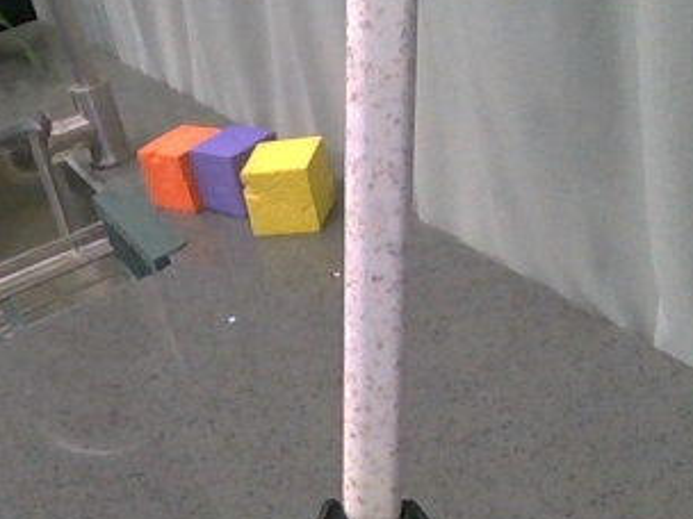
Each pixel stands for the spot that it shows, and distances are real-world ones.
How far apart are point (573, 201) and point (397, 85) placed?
1.660 ft

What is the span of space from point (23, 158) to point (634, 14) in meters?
0.852

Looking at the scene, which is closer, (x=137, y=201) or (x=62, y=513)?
(x=62, y=513)

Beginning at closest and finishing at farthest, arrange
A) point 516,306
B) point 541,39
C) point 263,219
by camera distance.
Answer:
point 541,39 → point 516,306 → point 263,219

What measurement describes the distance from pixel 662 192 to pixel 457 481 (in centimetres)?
18.8

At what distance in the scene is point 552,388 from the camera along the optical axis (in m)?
0.536

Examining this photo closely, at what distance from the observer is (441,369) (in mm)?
570

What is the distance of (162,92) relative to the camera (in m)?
1.138

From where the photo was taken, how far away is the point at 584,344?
56.6cm

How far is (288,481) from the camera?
500 millimetres

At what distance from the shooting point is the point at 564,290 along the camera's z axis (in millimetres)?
613

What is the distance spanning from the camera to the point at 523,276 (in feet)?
2.117

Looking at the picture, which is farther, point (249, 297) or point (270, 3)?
point (270, 3)

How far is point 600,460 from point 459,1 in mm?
290

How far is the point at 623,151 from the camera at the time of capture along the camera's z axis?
0.520 m

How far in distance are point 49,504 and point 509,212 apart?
354 mm

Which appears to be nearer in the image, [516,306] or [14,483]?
[14,483]

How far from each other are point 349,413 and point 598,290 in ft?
1.690

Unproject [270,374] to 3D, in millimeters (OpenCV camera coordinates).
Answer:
(-51, 76, 594)

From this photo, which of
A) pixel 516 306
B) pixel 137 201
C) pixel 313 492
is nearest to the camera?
pixel 313 492

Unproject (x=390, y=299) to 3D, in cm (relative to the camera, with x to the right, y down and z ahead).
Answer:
(0.4, 0.4, 8.7)

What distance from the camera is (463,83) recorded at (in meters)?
0.614

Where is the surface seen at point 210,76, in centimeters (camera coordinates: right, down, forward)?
(-15.1, -20.2, 101.3)
